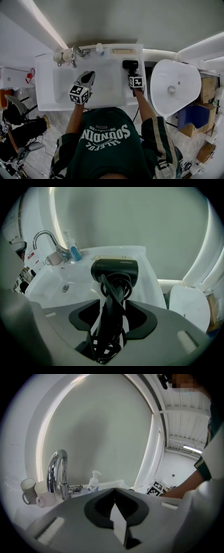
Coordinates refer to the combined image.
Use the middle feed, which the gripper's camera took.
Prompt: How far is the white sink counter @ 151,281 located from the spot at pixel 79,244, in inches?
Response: 23.0 in.

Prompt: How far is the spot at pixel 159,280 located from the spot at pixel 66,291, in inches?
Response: 33.7 in.

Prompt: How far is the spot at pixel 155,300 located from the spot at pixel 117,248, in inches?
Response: 10.1 in.

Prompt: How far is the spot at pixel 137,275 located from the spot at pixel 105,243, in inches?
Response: 14.3 in.

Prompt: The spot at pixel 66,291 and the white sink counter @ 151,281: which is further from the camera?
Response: The spot at pixel 66,291.

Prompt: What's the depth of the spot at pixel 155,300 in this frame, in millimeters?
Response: 115 mm.

